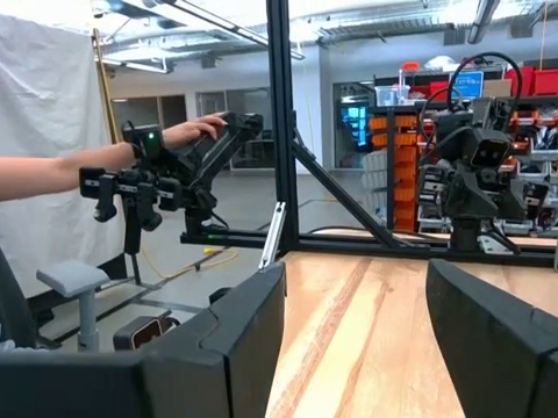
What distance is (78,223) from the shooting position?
2.40 m

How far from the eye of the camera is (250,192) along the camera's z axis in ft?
16.93

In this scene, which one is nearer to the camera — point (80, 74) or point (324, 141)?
point (80, 74)

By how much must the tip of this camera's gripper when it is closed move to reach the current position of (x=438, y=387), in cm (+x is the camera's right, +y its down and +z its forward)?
(14.1, 16.3, 25.7)

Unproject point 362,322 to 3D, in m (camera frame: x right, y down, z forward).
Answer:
(0.114, 0.155, 0.503)

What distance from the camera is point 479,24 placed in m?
4.24

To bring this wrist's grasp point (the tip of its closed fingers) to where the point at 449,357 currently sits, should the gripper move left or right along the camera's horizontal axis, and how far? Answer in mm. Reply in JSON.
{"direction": "right", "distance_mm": 19}

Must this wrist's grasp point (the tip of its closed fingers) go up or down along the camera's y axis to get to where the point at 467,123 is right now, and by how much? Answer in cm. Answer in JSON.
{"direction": "up", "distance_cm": 14.8}

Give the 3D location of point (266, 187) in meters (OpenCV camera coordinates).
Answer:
(-0.160, -0.305, 5.396)

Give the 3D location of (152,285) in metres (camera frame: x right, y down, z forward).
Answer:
(-0.883, 0.539, 2.745)

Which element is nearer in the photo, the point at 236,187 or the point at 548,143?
the point at 548,143

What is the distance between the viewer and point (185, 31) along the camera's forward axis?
5.02 meters

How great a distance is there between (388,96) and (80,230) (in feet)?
7.38

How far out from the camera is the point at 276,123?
0.76m

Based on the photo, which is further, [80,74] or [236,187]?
[236,187]

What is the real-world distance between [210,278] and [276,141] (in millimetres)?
2186

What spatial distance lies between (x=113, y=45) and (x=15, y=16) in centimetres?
352.0

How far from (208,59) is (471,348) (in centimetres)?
566.3

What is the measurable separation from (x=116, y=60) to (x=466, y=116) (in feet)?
18.26

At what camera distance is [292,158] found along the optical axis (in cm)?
77.4

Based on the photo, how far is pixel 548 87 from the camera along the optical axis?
72.87 inches

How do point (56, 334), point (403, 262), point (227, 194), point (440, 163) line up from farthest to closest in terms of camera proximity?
1. point (227, 194)
2. point (56, 334)
3. point (403, 262)
4. point (440, 163)

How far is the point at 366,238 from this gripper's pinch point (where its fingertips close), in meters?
0.70

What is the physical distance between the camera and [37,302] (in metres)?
2.26

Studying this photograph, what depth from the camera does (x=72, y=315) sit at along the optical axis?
2423 millimetres

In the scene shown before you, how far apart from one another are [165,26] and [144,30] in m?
0.27

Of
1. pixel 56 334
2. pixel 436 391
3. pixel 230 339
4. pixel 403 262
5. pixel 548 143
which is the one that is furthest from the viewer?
pixel 56 334
